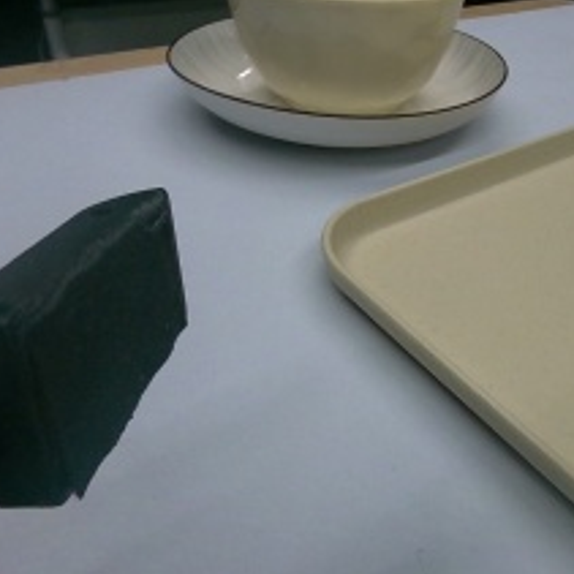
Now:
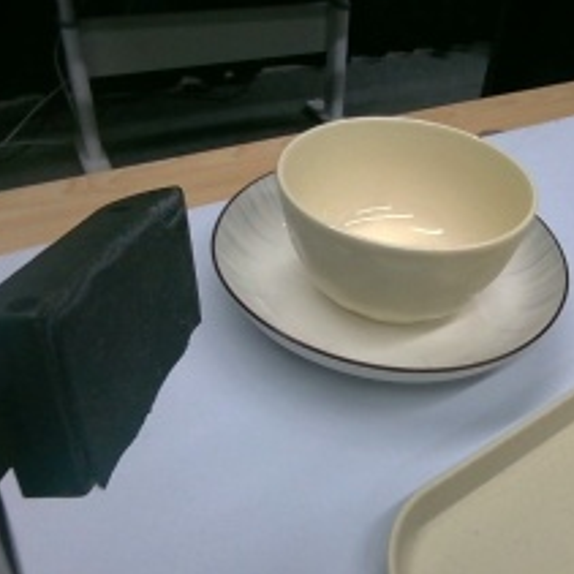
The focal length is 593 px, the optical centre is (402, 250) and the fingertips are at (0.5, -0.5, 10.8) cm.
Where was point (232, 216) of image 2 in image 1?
[189, 45]
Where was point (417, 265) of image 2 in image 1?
[353, 19]
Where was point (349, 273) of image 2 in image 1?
[292, 51]
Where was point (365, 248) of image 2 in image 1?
[303, 5]
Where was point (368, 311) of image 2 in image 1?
[320, 103]
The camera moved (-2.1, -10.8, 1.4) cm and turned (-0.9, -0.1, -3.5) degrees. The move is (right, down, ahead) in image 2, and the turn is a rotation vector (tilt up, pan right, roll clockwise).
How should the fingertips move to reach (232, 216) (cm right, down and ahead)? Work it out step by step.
Same point in image 1: (189, 45)
Lens distortion: small
Corrected for the turn = (189, 45) rotated by (0.9, 0.1, 3.5) degrees = (202, 22)
Shift in y = 22 - 216 = -194 px
Pixels from centre = 22 - 250 = -228 px
Depth = (focal length · move down - pixels from centre · move ahead) / shift = (593 · (-10.8) - (-228) · 1.4) / (-194) = (-6404.4 - (-319.2)) / (-194) = -6085.2 / (-194) = 31.4 cm
Right of the camera = (x - centre x) · depth / focal length = (232 - 402) · 31.4 / 593 = -9.0 cm
Down from the camera = (y - centre y) · depth / focal length = (216 - 250) · 31.4 / 593 = -1.8 cm
Offset = (right, down, depth) - fingertips = (-9.0, -1.8, 31.4) - (0.5, -0.5, 10.8) = (-9.5, -1.3, 20.6) cm
If I closed now, would that point be between the fingertips? no
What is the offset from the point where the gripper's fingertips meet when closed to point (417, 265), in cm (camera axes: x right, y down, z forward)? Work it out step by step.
Same point in image 1: (353, 19)
Lens distortion: small
Corrected for the turn = (353, 19) rotated by (0.9, 0.1, 3.5) degrees = (368, 6)
Shift in y = 6 - 265 = -259 px
Pixels from centre = 6 - 250 = -244 px
Depth = (focal length · move down - pixels from centre · move ahead) / shift = (593 · (-10.8) - (-244) · 1.4) / (-259) = (-6404.4 - (-341.6)) / (-259) = -6062.8 / (-259) = 23.4 cm
Right of the camera = (x - centre x) · depth / focal length = (417 - 402) · 23.4 / 593 = 0.6 cm
Down from the camera = (y - centre y) · depth / focal length = (265 - 250) · 23.4 / 593 = 0.6 cm
Offset = (right, down, depth) - fingertips = (0.6, 0.6, 23.4) - (0.5, -0.5, 10.8) = (0.1, 1.1, 12.6) cm
If I closed now, would that point be between the fingertips? no
